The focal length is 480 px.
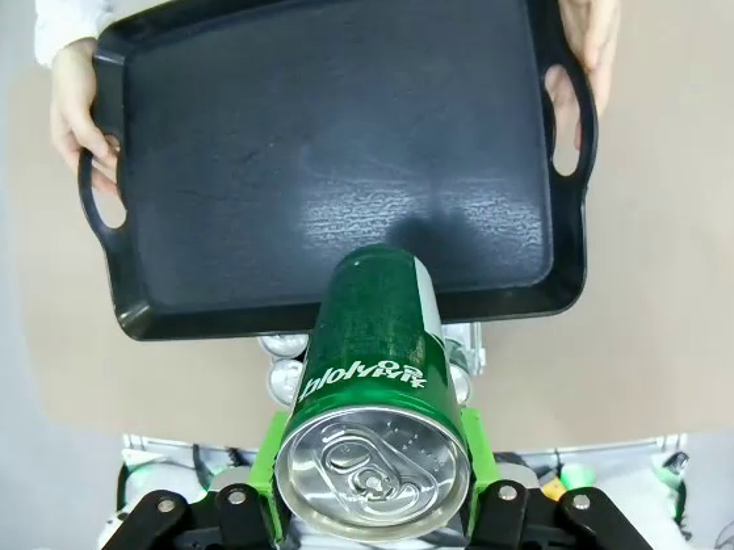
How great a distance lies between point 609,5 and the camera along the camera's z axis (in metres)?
0.248

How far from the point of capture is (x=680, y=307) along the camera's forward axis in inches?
19.77

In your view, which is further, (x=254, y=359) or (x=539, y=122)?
(x=254, y=359)

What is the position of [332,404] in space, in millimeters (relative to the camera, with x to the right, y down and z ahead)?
(-8, 29, 104)

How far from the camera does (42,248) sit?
2.056ft

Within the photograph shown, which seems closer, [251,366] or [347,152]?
[347,152]

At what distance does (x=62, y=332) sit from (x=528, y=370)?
0.685 metres

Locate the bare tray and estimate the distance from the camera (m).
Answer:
(321, 142), 0.352 m

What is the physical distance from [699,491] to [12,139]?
2.353 m

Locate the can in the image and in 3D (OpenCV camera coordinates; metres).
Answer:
(376, 378), at (0.002, 0.025, 0.112)

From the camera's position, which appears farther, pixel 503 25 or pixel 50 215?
pixel 50 215

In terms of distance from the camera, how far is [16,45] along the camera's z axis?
1512mm

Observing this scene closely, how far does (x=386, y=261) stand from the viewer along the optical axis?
0.209 metres

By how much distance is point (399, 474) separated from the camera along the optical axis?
0.104 metres

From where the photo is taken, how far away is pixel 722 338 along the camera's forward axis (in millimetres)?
498

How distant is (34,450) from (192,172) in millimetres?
2321

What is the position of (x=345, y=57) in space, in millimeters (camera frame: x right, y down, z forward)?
(-17, -168, 342)

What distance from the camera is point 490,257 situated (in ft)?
1.160

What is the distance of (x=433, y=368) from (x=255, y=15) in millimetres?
342
